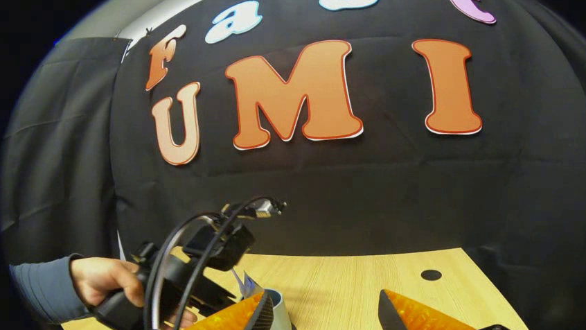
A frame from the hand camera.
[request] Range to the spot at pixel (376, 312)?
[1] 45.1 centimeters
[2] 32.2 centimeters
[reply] 2
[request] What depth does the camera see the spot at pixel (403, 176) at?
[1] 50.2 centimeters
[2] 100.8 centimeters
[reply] 1
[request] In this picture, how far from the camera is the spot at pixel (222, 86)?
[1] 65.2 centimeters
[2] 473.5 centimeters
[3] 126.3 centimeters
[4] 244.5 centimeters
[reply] 1
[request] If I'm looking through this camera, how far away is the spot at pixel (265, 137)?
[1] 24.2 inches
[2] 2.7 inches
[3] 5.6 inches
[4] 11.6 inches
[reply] 1
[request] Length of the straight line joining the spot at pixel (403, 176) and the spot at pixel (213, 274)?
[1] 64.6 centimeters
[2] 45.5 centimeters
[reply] 1
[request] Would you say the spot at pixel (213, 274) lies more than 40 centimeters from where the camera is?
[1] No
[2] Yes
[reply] 2
